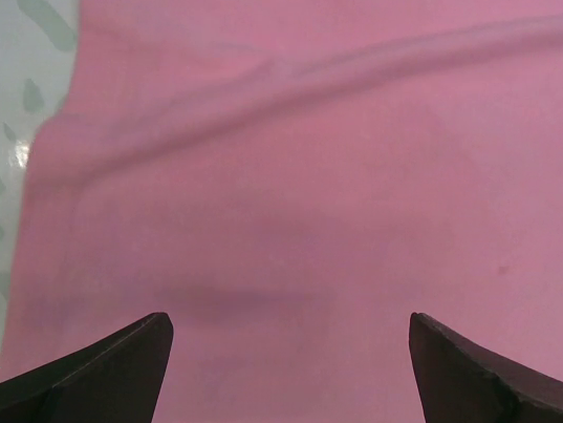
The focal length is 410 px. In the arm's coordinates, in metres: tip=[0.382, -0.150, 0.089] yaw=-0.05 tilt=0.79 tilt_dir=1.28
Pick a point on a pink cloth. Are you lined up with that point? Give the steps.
Pink cloth: pixel (290, 174)
Where the gripper would land if it went straight down: (260, 287)
Error right in the image ~ 0.016 m
Error up in the image ~ 0.061 m
Image right, in the arm's axes = (cos(yaw), sin(yaw)) = (cos(-0.05), sin(-0.05)) = (0.999, -0.050)
Image up, in the arm's axes = (-sin(yaw), cos(yaw)) = (0.050, 0.999)
Move = error right * image right + error up * image up = 0.016 * (0.999, -0.050) + 0.061 * (0.050, 0.999) = (0.019, 0.060) m
Goal = tip + move = (0.382, -0.150) + (0.019, 0.060) = (0.401, -0.090) m
Length of the move = sqrt(0.019**2 + 0.060**2) = 0.063 m
Lined up (within 0.02 m)? 0.063 >= 0.02, so no
